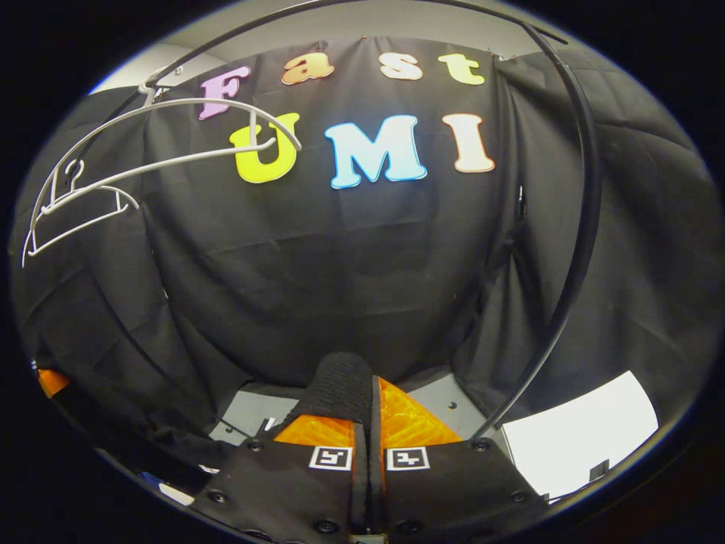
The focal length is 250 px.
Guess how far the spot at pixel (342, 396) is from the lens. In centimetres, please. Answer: 10.9
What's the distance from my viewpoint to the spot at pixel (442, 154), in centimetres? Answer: 74.1
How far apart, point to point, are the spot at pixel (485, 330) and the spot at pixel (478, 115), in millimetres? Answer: 1024
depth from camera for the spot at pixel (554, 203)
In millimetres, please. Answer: 602
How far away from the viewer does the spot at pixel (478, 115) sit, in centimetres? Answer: 68.3
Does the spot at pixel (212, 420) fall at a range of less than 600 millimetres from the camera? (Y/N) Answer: N
